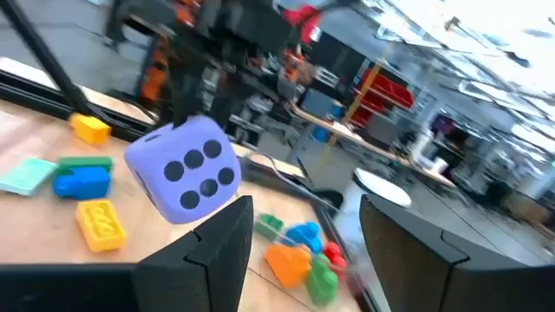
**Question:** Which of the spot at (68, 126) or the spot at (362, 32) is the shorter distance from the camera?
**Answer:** The spot at (68, 126).

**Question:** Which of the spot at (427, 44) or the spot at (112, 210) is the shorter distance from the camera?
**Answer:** The spot at (112, 210).

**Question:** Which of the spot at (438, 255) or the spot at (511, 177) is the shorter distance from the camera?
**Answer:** The spot at (438, 255).

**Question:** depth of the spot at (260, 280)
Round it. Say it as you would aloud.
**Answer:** Thirty-nine centimetres.

